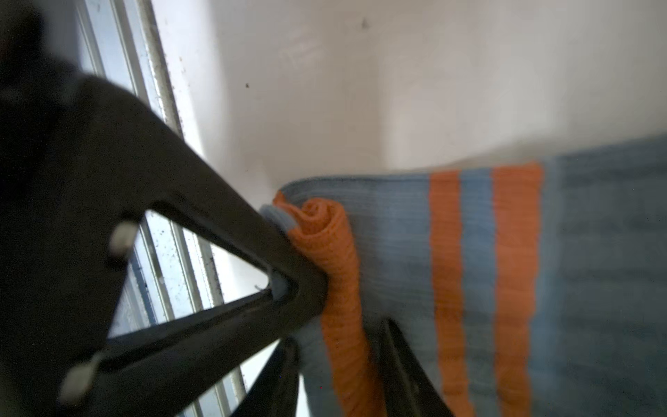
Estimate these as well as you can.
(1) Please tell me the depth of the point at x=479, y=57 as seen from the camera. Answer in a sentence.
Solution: Looking through the camera, the point at x=479, y=57 is about 70 mm away.
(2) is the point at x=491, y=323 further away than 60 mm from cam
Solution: Yes.
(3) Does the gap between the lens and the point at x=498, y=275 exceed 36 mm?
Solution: Yes.
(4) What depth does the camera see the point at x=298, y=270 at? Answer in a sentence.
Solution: The z-distance from the camera to the point at x=298, y=270 is 79 mm.
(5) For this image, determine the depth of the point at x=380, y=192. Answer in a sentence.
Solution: From the viewpoint of this photo, the point at x=380, y=192 is 87 mm away.
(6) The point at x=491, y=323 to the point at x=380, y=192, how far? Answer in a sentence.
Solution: The 3D distance between the point at x=491, y=323 and the point at x=380, y=192 comes to 55 mm.
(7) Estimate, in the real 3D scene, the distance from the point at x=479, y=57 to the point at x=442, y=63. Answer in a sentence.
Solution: The distance separating the point at x=479, y=57 and the point at x=442, y=63 is roughly 10 mm.
